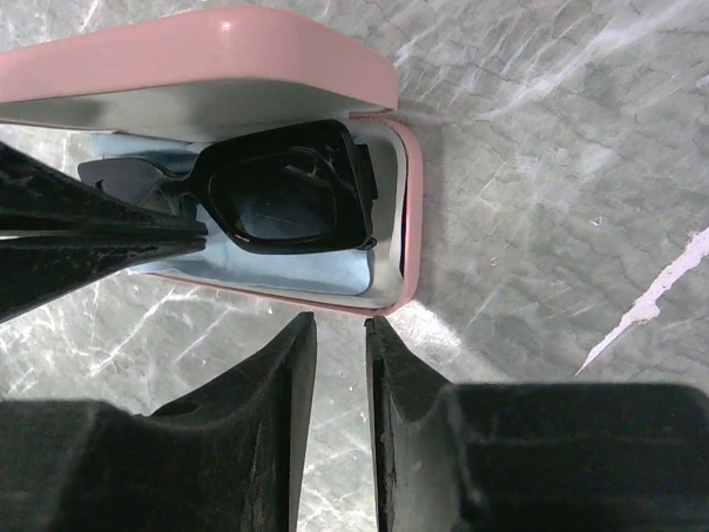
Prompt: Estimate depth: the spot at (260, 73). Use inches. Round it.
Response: 4 in.

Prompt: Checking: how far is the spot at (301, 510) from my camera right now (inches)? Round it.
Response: 9 in.

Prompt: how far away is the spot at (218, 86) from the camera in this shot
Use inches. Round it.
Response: 4 in.

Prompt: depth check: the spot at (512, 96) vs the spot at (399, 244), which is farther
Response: The spot at (399, 244).

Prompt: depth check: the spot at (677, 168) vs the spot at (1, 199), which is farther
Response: The spot at (677, 168).

